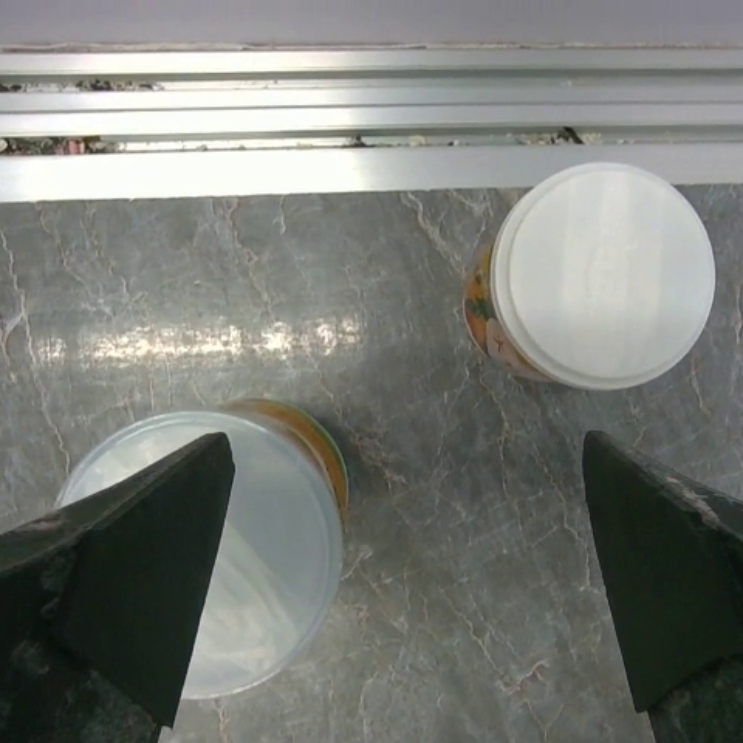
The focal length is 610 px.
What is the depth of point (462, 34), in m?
0.289
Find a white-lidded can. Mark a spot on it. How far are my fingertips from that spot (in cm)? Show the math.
Where the fingertips would meet: pixel (403, 448), depth ≈ 14.9 cm
White-lidded can: pixel (587, 294), depth ≈ 17.2 cm
Forward = object depth − fingertip depth = 17.2 − 14.9 = 2.3 cm
Right of the fingertips ≈ 5.2 cm
Down from the fingertips ≈ -4.1 cm
Distance = √(forward² + right² + down²) = √(2.3² + 5.2² + (-4.1)²) = 7.0 cm
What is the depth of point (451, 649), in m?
0.245
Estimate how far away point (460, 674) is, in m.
0.245
